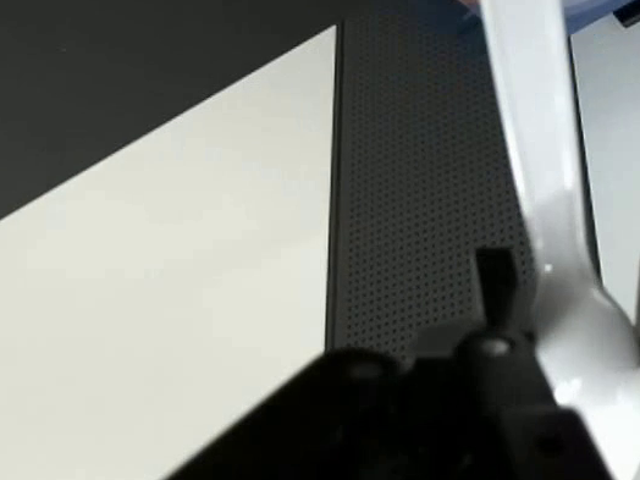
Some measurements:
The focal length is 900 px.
- Compute the depth of the spoon seen at [539, 116] in camera coordinates. Give it in cm.
- 15.3cm.
- distance camera the surface at [337, 94]
Give it in cm.
- 106.8cm.
- Depth estimate for the surface at [633, 55], please. Give it in cm.
- 81.4cm.
- Guess how far the surface at [340, 425] is from the lens. Give it in cm.
- 11.0cm.
